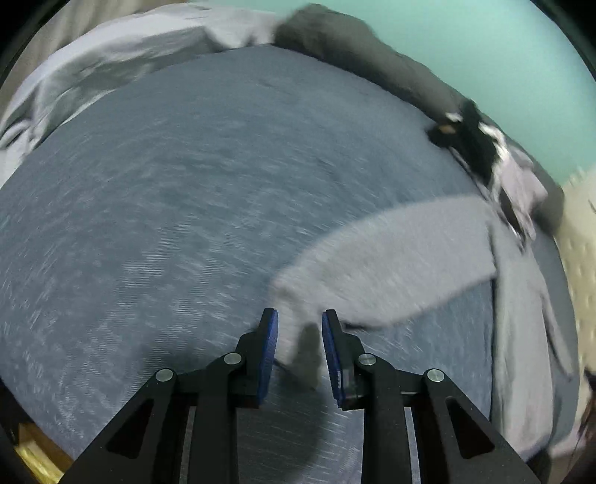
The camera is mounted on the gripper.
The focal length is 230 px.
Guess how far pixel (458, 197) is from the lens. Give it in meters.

Approximately 0.360 m

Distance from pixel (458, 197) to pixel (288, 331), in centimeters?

Approximately 41.4 cm

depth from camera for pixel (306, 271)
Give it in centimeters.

Approximately 17.8 cm

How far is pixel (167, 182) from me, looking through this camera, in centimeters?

Approximately 17.9 cm

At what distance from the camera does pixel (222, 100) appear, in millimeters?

Approximately 274 mm

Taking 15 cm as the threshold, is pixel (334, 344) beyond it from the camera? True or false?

False

